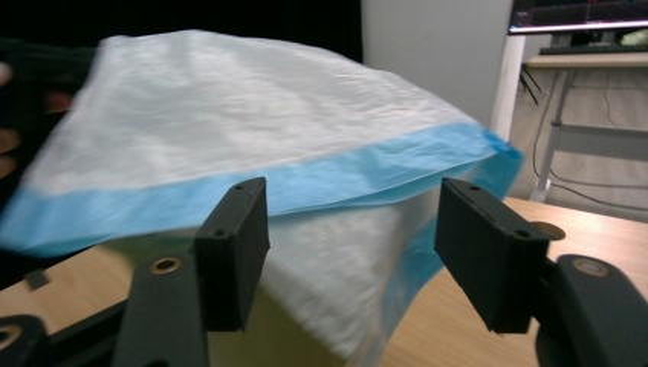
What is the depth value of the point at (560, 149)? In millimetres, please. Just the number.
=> 1643
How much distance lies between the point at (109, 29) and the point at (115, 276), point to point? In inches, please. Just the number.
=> 34.9
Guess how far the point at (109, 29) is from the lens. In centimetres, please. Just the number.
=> 98.7
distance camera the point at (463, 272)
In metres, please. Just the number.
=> 0.092
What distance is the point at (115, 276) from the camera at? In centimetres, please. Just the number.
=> 42.9
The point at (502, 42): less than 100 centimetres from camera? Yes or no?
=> no
